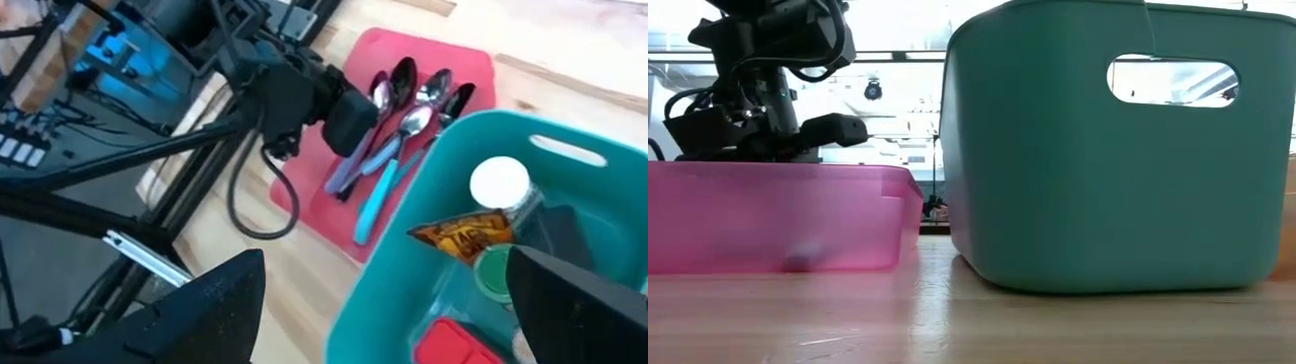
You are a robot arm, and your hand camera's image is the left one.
From the hand's current position, the red rectangular box @ 457,359 is to the right.
To center on the brown-and-orange snack packet @ 463,236, the arm must translate right.
Measured at the fingertips, my distance to the white round lid @ 501,182 is 251 millimetres.
In my own camera frame, to point at the red rectangular box @ 457,359 I have to go down.
